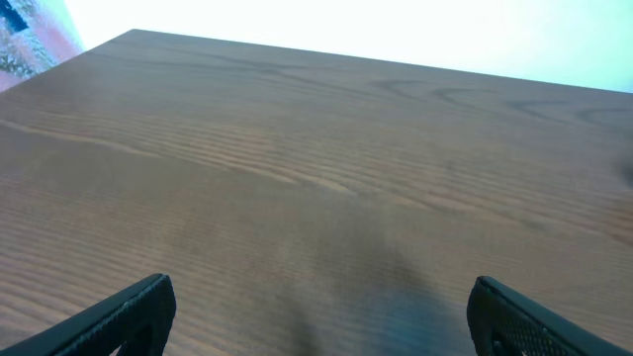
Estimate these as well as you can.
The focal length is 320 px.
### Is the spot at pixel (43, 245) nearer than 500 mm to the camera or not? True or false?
true

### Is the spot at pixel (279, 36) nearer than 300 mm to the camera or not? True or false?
false

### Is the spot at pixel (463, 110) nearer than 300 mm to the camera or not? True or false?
false

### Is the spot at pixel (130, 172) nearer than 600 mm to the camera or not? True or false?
true

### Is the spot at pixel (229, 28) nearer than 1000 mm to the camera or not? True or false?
true

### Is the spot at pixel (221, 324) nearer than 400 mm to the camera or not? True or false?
true

